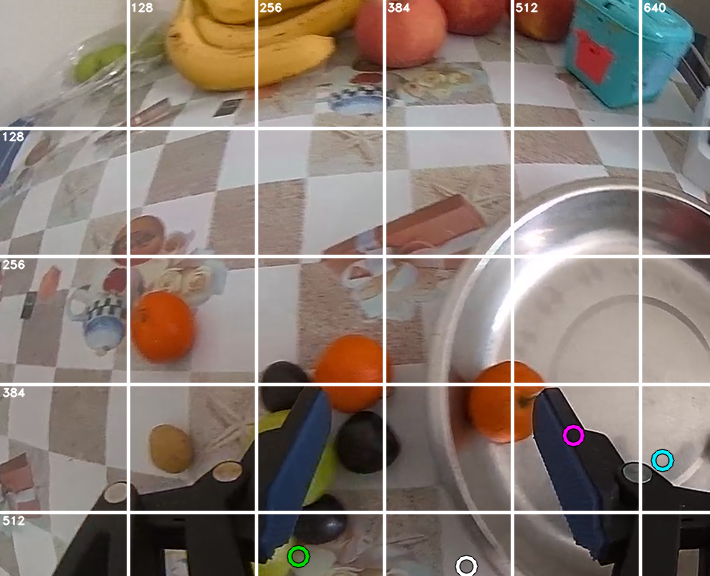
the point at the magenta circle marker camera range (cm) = 8
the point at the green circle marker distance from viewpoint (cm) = 17
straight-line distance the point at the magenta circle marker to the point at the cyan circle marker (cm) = 14
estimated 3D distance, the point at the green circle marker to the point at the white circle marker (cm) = 8
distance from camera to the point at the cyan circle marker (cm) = 15
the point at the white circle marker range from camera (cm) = 15
